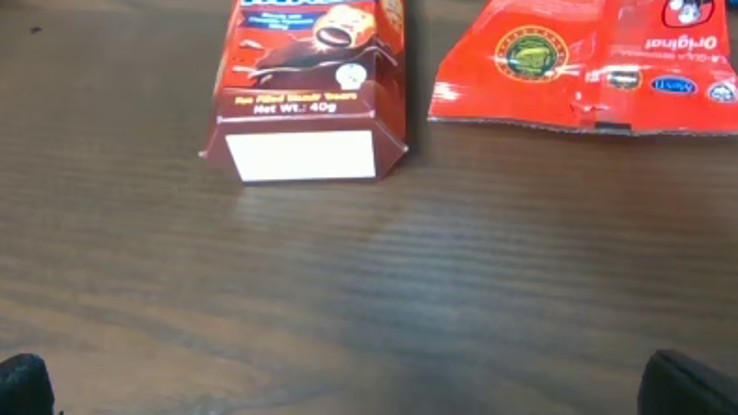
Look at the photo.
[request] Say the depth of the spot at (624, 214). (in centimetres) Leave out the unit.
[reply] 23.5
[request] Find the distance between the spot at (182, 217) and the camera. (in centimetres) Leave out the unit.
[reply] 24.1
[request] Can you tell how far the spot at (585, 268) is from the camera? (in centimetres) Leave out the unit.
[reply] 22.4
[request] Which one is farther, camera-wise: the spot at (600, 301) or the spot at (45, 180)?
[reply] spot at (45, 180)
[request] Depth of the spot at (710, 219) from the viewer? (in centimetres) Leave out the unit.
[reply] 23.2
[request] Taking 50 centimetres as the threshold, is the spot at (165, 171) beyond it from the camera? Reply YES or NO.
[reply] NO
